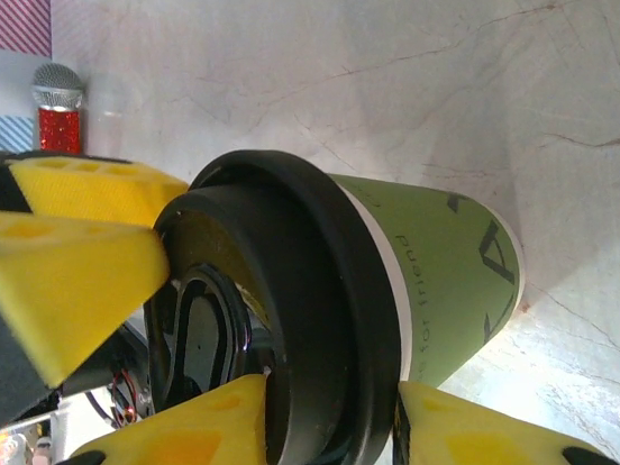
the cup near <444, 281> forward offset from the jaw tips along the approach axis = 0.032 m
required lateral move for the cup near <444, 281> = right
